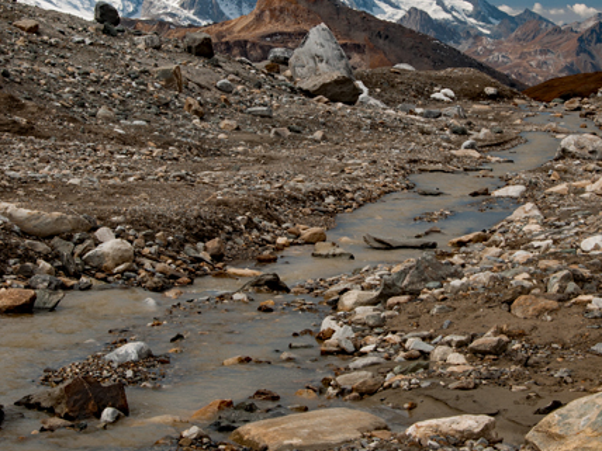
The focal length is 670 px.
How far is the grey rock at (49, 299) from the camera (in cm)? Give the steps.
Edge pixels: (36, 295), (64, 295)
True size: about 36.6 cm
Apparent size = 64 - 36 = 28 px
Depth = focal length * true size / apparent size = 670 * 36.6 / 28 = 875.8 cm
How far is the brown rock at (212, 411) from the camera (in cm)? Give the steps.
Edge pixels: (196, 420), (230, 399)
True size: about 34.8 cm
Apparent size = sqrt((230 - 196)^2 + (420 - 399)^2) = 40 px
Depth = focal length * true size / apparent size = 670 * 34.8 / 40 = 582.9 cm
